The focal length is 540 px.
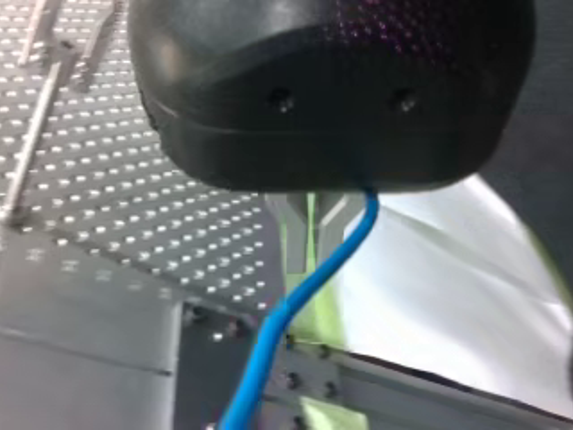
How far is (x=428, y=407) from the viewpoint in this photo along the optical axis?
1.391ft

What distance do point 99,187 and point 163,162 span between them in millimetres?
68

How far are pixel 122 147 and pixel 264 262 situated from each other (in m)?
0.140

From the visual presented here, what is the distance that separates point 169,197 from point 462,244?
1.203 ft

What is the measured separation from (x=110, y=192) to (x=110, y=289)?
0.082 meters

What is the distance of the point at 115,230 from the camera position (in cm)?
35.8

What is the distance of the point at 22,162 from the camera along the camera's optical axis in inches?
11.57

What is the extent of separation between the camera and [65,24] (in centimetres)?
48.6

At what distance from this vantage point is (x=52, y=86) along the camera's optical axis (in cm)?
26.2

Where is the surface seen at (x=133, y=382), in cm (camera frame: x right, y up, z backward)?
(-8.4, -9.1, -29.3)

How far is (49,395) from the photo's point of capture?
26.4cm

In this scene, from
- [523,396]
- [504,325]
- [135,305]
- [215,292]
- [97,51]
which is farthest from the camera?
[504,325]

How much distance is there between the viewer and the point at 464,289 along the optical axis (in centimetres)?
57.6

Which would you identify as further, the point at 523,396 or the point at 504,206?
the point at 504,206

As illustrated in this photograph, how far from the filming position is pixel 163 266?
361 millimetres

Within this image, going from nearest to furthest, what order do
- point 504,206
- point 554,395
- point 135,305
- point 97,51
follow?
point 97,51
point 135,305
point 554,395
point 504,206

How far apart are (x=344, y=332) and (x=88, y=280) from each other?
0.195 m

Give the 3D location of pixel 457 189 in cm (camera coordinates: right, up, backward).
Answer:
(24.1, 3.6, -77.8)

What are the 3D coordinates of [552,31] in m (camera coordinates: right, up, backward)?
(0.365, 0.252, -0.768)

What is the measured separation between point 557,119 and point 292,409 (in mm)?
613

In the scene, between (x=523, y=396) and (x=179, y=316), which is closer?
(x=179, y=316)

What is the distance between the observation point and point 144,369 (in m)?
0.302

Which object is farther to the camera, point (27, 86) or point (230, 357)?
point (27, 86)
